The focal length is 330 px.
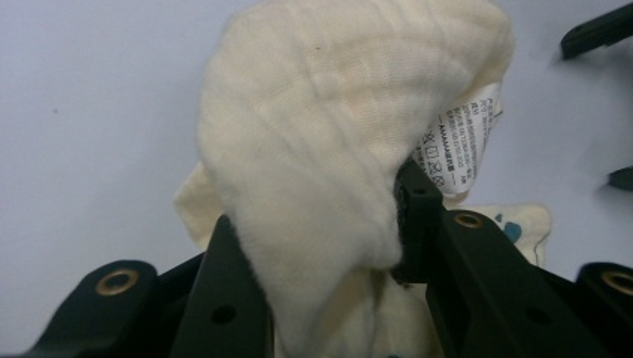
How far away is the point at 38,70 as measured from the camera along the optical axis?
8.08 inches

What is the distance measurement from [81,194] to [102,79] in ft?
0.25

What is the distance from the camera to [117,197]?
17.9 centimetres

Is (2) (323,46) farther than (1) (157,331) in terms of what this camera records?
Yes

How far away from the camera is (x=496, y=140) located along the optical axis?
0.20 meters

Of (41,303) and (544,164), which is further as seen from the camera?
(544,164)

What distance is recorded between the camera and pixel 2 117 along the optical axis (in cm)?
19.3

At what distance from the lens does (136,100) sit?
20.1cm

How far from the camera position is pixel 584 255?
0.587 ft

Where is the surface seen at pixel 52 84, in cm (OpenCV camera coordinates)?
(-16.6, -6.0, 20.3)

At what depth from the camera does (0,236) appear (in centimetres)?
16.9

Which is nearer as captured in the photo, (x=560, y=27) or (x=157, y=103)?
(x=157, y=103)

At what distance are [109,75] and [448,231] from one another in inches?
8.86

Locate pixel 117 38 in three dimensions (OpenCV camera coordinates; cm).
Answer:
(-13.4, -9.5, 21.7)

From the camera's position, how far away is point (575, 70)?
0.22 meters

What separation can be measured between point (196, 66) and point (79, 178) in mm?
97

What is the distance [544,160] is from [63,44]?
0.32 metres
